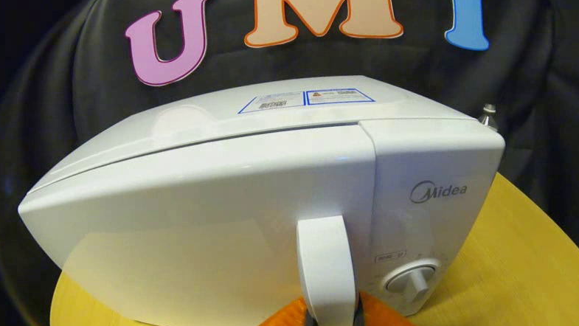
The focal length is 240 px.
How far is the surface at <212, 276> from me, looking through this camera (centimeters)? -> 12.3 centimeters
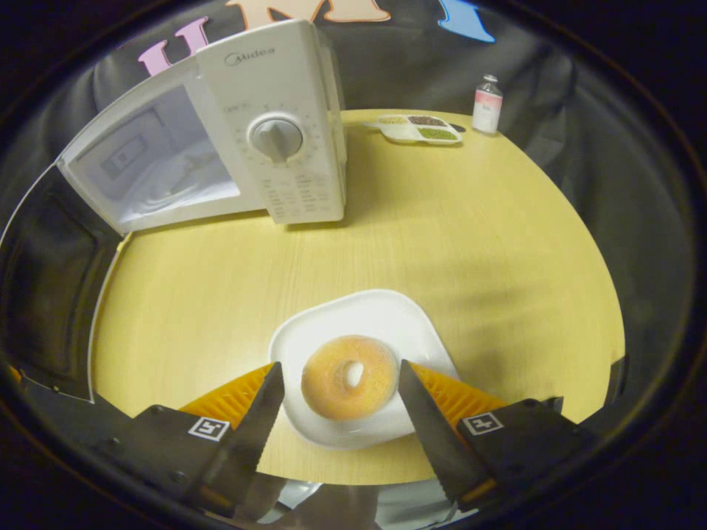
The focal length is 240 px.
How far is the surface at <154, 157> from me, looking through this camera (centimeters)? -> 33.3 centimeters
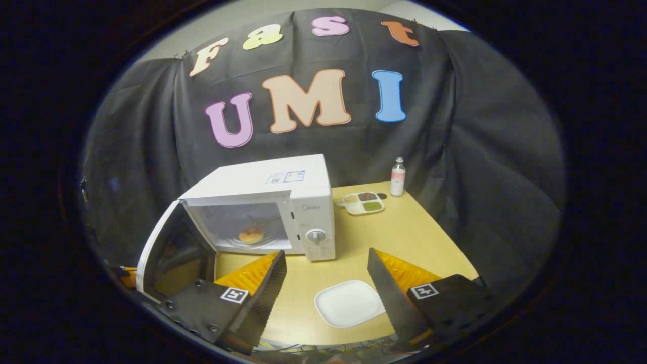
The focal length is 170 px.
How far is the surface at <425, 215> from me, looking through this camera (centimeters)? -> 53.1 centimeters
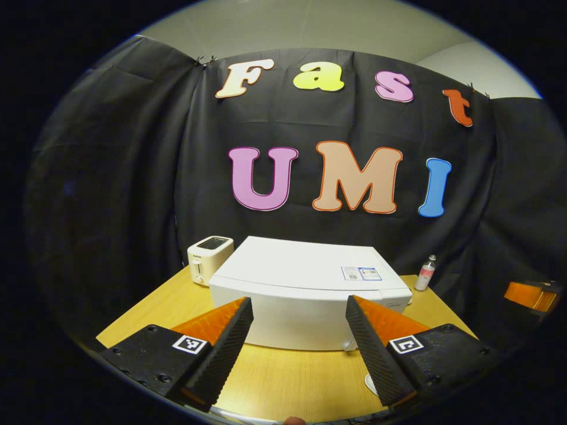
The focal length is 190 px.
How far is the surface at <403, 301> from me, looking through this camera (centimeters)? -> 26.1 centimeters
